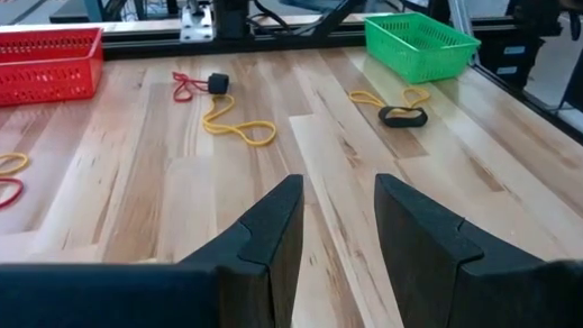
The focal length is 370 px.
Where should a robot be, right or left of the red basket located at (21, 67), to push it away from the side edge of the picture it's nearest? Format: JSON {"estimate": "left"}
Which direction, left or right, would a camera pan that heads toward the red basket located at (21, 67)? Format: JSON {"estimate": "left"}
